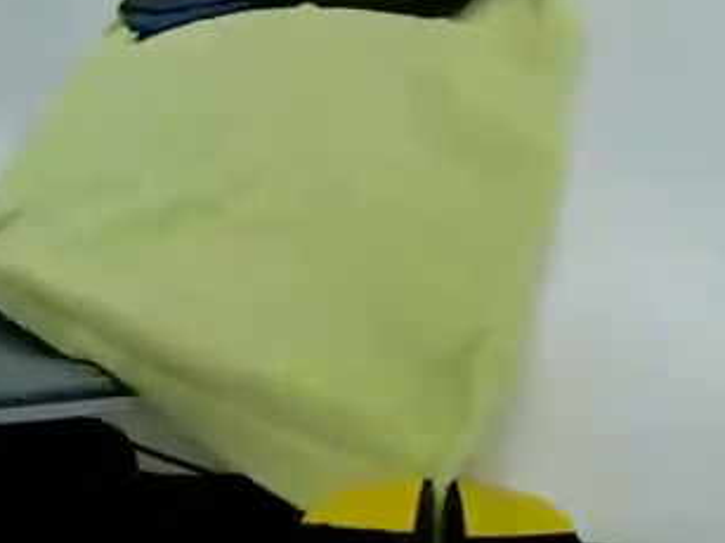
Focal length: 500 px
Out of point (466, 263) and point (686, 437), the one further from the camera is point (466, 263).
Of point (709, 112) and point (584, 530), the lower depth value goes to point (584, 530).
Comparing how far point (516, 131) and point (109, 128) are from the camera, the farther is point (109, 128).
